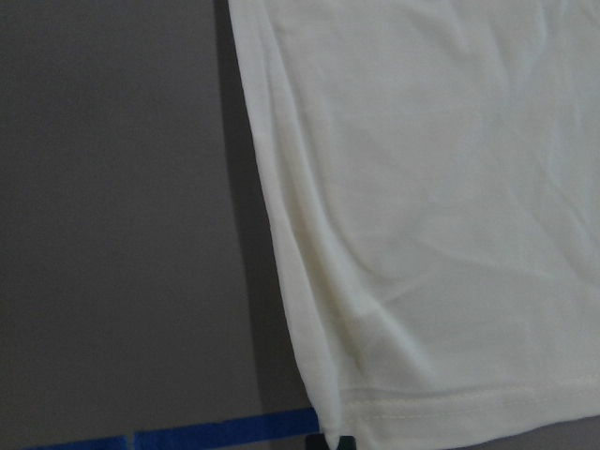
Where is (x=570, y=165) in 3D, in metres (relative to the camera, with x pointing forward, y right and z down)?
(0.195, 0.121, -0.028)

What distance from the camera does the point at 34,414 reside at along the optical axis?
0.505 feet

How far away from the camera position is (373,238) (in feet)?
0.576

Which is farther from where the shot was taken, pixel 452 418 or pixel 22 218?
pixel 452 418

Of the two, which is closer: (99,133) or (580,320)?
(99,133)

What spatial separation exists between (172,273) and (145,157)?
1.74 inches

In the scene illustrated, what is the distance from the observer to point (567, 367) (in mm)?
193

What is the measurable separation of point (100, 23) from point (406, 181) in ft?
0.428

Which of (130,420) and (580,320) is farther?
(580,320)

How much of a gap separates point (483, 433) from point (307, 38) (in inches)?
7.01

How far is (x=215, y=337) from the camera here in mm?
165

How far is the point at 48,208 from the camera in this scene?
15.5cm

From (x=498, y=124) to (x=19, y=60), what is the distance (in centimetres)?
18.8

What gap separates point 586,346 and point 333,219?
0.431 feet

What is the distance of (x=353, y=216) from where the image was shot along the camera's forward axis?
174 millimetres

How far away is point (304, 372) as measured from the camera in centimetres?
15.8

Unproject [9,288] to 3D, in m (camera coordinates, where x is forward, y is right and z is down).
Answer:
(0.153, -0.102, 0.021)

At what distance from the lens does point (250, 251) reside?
0.168 metres

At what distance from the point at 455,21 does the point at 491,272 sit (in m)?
0.107

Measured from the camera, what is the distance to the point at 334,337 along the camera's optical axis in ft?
0.562

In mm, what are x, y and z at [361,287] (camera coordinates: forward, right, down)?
(173, 24, 24)
